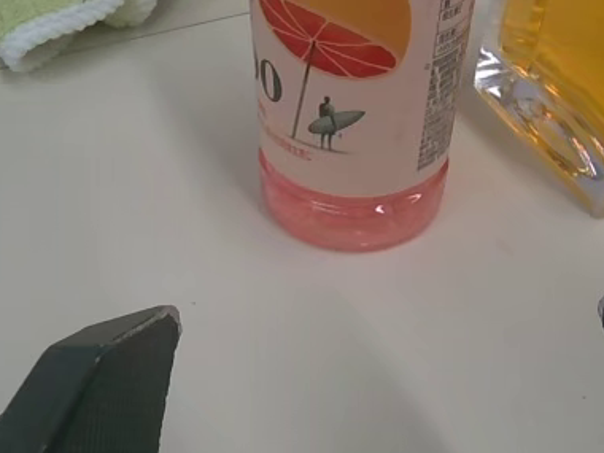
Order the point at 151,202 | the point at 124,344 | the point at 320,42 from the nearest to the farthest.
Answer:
the point at 124,344, the point at 320,42, the point at 151,202

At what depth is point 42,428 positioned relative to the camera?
0.063 meters

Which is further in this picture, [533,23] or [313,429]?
[533,23]

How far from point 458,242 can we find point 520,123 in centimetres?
6.3

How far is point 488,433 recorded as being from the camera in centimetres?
15.4

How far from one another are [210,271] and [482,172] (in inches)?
4.18

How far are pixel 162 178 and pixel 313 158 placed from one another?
2.90 inches

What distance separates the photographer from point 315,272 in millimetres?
197

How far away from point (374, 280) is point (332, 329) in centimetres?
2.3

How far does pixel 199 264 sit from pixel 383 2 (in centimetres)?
9.8

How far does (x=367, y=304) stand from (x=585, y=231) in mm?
81

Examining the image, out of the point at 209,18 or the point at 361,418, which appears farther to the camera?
the point at 209,18

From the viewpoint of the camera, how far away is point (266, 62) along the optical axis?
17.3cm

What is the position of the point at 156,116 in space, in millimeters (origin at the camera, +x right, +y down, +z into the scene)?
(-59, -45, 261)

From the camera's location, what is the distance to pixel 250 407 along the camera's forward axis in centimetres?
16.3

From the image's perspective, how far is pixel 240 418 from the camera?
0.527 feet

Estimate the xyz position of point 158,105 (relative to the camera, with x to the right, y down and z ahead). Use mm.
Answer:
(-59, -50, 267)

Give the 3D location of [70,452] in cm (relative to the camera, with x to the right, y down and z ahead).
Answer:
(-2.4, 2.3, 6.4)

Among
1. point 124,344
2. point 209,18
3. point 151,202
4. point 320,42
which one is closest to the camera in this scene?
point 124,344

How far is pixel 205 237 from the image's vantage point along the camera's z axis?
8.26 inches

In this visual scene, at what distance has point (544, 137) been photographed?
22.5 cm

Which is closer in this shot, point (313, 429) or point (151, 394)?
point (151, 394)

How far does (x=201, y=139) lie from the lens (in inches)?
9.78
